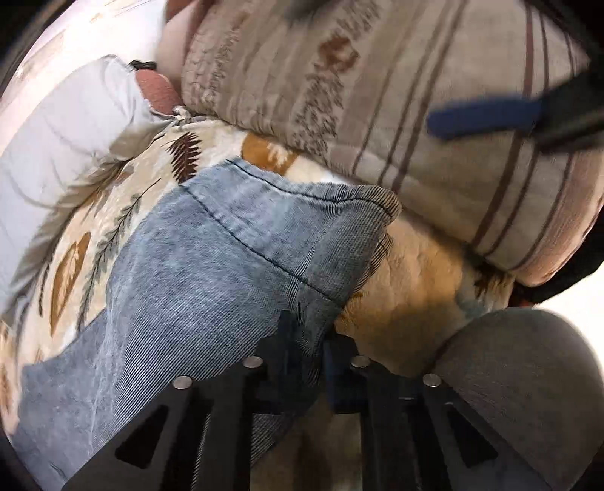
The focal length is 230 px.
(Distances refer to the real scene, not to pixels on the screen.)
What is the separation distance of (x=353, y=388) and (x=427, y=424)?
2.8cm

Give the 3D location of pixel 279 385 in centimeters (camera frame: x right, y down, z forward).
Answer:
(-0.8, 4.3, 7.0)

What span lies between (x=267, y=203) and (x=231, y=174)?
43 mm

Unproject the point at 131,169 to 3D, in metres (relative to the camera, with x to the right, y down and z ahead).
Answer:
(-0.217, -0.111, 0.219)

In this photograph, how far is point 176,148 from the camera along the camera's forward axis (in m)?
0.22

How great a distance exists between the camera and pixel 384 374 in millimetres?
68

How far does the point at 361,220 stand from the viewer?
11.8 cm

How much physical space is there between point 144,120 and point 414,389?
445 mm

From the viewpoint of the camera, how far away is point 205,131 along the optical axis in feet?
0.73

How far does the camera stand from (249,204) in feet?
0.50

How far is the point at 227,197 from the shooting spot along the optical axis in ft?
0.51

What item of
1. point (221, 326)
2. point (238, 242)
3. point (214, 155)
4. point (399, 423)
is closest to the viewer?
point (399, 423)

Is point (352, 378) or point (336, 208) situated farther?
point (336, 208)

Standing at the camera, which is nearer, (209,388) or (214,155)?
(209,388)

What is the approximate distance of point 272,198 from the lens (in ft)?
0.50

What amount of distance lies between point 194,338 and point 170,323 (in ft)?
0.06

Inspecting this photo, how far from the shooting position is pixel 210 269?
13.0 centimetres

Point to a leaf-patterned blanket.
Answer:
[72, 261]
